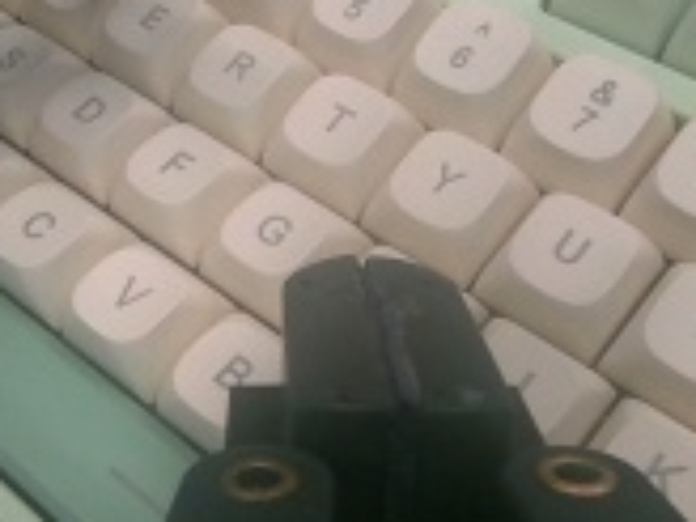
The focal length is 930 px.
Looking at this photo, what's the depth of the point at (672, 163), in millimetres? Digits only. 119
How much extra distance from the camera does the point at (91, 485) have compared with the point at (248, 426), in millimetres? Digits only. 23
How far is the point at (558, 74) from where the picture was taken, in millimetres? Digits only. 128
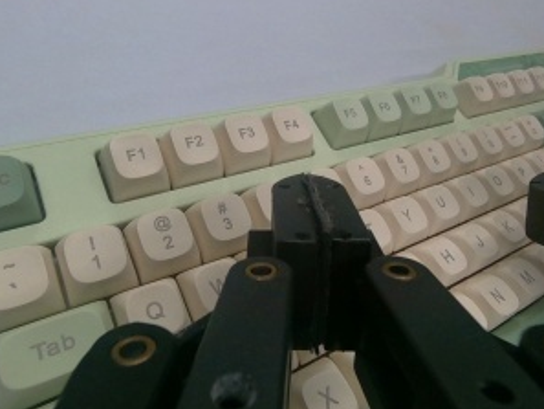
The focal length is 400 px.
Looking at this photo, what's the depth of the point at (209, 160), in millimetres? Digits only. 126
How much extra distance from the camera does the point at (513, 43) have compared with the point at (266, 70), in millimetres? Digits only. 118
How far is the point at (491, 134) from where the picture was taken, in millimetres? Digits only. 183
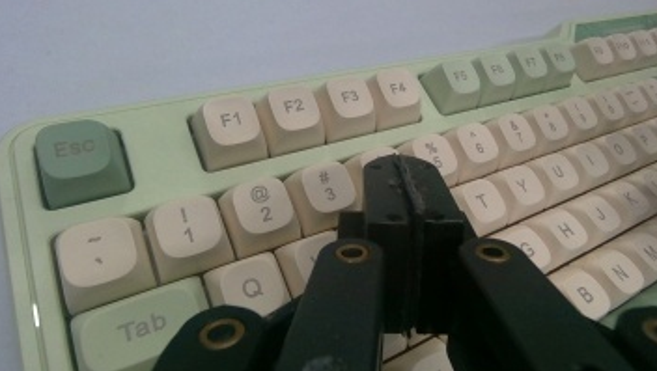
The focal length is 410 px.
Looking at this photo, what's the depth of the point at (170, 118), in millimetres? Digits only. 120
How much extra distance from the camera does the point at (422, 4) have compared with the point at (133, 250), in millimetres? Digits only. 145
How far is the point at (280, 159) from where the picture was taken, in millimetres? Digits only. 121
